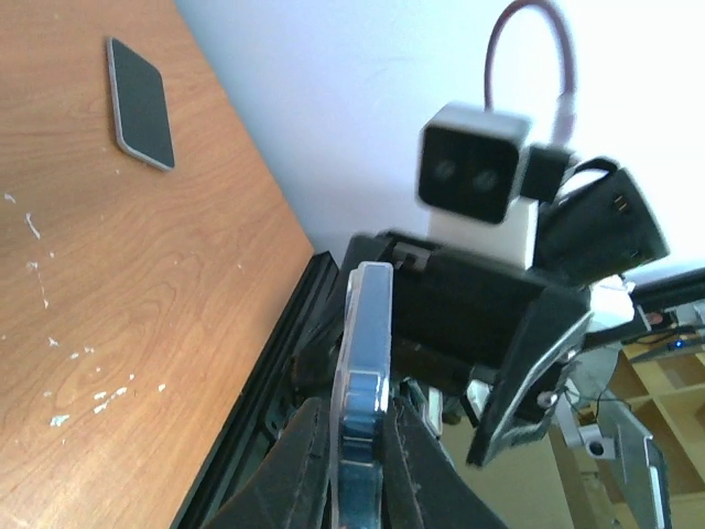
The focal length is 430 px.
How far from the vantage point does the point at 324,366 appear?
16.3 cm

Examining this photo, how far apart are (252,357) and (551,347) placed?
41.4 centimetres

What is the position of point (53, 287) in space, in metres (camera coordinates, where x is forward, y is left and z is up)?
(0.320, 0.222, -0.016)

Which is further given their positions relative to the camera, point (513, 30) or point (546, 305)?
point (513, 30)

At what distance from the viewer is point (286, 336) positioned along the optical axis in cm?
58.4

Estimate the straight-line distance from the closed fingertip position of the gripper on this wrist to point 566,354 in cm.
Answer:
11.3

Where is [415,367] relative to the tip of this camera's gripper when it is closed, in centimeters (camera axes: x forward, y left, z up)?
(11.8, -3.2, -1.5)

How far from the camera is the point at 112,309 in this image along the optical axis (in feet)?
1.18

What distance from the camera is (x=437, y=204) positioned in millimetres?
194

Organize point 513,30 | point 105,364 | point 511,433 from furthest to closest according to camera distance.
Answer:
point 513,30
point 105,364
point 511,433

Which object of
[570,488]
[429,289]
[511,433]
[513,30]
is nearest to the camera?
[511,433]

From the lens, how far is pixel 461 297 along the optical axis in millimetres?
198

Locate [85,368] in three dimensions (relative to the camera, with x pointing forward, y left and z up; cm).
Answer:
(32.1, 19.8, -7.7)

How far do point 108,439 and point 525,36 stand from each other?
0.70 metres

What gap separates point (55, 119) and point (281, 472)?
42.7cm

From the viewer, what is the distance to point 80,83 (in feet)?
1.35

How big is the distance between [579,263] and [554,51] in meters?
0.51

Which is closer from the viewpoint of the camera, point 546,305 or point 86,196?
point 546,305

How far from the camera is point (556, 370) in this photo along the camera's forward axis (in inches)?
6.99

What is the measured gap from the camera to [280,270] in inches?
25.29

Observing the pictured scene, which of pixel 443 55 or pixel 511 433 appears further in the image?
pixel 443 55

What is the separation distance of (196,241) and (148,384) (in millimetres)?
178

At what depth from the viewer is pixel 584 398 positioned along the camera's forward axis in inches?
33.54

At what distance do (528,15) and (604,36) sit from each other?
4.30 inches

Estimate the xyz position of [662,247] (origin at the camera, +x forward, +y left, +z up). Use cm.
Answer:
(22.5, -16.5, 1.0)

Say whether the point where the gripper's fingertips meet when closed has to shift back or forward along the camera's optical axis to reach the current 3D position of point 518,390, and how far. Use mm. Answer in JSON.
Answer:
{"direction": "forward", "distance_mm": 41}

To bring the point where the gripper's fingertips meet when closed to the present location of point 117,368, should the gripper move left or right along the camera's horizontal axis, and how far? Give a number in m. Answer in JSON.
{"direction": "left", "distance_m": 0.188}
